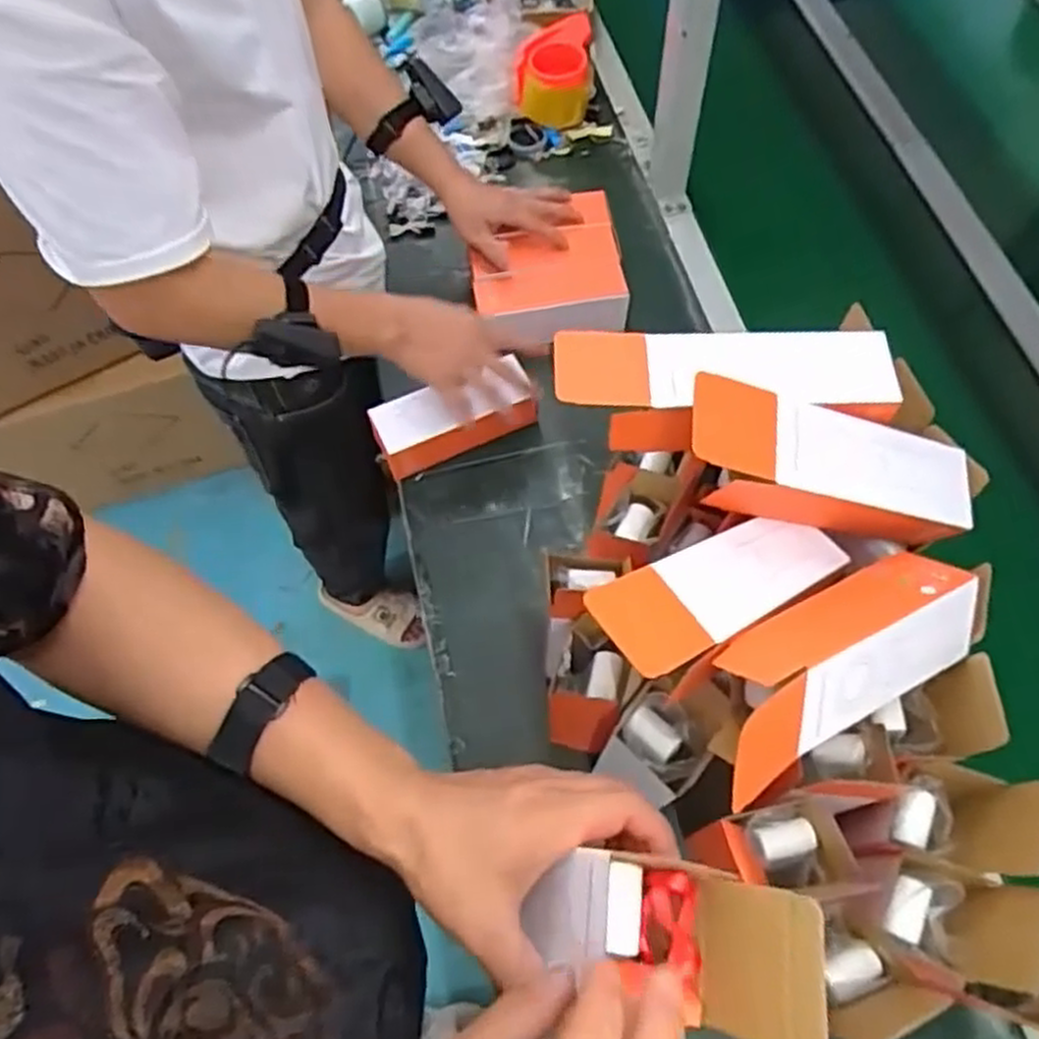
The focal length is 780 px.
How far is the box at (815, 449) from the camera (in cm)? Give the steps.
Edge pixels: (692, 436), (973, 506)
Physical size ≈ 20.4 cm
Size in pixels = √((973 − 692)² + (506 − 436)²) = 290 px
Distance = focal length × physical size ÷ size in pixels = 780 × 20.4 ÷ 290 = 54.9 cm
